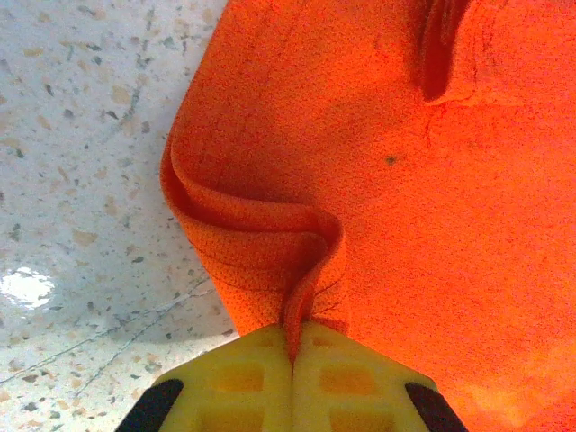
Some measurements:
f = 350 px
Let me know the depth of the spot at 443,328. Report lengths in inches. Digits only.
4.4

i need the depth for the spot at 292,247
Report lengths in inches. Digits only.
3.5

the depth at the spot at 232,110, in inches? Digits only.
3.4

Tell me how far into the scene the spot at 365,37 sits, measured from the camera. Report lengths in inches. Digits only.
3.6

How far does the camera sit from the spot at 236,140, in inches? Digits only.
3.5

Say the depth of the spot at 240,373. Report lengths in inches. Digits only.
2.7

